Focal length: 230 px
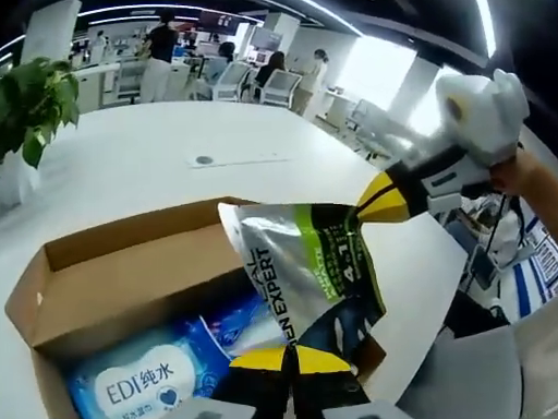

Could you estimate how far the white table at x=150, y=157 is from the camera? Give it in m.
Roughly 0.474 m
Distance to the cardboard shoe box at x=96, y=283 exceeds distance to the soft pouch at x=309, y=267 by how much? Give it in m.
Roughly 0.024 m
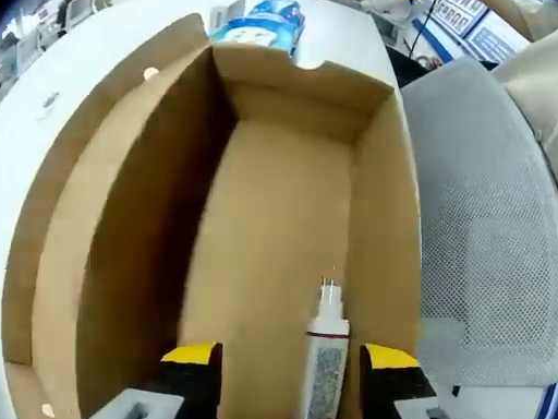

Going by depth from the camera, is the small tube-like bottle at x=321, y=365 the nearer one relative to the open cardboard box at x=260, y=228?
Yes
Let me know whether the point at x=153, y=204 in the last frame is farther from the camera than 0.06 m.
Yes
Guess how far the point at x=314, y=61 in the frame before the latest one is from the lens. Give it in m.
Roughly 2.901 m
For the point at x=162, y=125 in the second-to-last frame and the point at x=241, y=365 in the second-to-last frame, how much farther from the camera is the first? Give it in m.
Roughly 0.568 m
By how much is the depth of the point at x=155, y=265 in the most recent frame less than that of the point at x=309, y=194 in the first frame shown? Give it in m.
0.400 m
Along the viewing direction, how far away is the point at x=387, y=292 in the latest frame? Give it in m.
Roughly 0.116 m
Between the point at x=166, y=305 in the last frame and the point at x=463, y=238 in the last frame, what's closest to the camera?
The point at x=166, y=305 in the last frame
